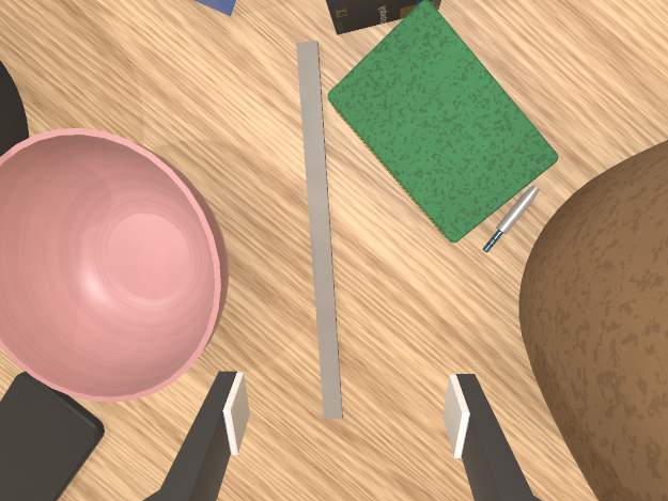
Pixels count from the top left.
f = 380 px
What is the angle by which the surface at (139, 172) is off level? 48°.
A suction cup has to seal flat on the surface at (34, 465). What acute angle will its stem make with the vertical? 0°.
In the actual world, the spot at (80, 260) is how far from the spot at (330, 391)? 177 millimetres.
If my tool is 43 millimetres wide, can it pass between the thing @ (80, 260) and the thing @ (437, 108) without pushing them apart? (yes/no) Yes.
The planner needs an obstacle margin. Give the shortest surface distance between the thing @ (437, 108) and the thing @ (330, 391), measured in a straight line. 7 millimetres.
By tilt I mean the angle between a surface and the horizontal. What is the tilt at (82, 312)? 48°.
